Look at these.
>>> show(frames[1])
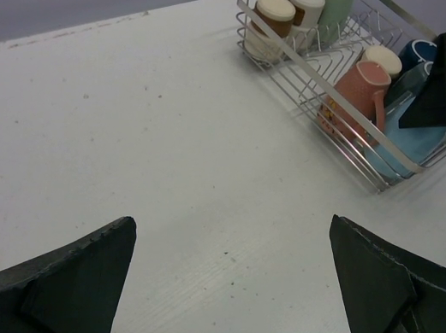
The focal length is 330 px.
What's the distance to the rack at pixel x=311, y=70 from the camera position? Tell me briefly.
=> The depth of the rack at pixel x=311, y=70 is 48.0cm.
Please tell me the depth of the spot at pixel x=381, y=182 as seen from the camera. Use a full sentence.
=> In camera coordinates, the spot at pixel x=381, y=182 has a depth of 51.3cm.
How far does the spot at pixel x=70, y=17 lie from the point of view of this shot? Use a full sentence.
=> Looking through the camera, the spot at pixel x=70, y=17 is about 61.1cm away.
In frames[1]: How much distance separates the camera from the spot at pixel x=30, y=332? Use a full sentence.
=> The spot at pixel x=30, y=332 has a depth from the camera of 8.0cm.
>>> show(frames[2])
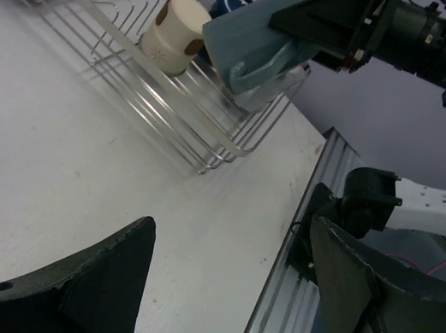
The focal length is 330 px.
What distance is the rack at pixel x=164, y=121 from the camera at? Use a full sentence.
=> In camera coordinates, the rack at pixel x=164, y=121 has a depth of 48.2cm.
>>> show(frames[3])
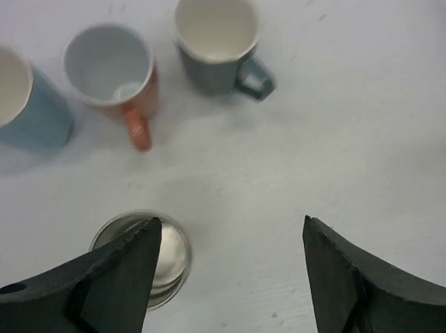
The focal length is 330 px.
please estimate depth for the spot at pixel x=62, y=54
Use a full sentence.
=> From the lens, the spot at pixel x=62, y=54 is about 31.4cm away.
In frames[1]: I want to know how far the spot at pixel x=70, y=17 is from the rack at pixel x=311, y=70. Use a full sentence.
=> The distance separating the spot at pixel x=70, y=17 and the rack at pixel x=311, y=70 is roughly 43.1cm.
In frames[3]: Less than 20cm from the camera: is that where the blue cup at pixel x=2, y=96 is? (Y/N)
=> N
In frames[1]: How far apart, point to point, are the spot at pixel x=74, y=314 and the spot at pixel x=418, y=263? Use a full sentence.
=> The distance of the spot at pixel x=74, y=314 from the spot at pixel x=418, y=263 is about 10.0cm.
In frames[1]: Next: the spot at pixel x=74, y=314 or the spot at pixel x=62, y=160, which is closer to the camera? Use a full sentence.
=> From the camera's viewpoint, the closer of the spot at pixel x=74, y=314 and the spot at pixel x=62, y=160 is the spot at pixel x=74, y=314.
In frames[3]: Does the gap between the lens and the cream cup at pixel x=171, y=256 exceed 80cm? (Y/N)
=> N
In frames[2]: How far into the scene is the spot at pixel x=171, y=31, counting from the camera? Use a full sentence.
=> The range from the camera to the spot at pixel x=171, y=31 is 43.9cm.
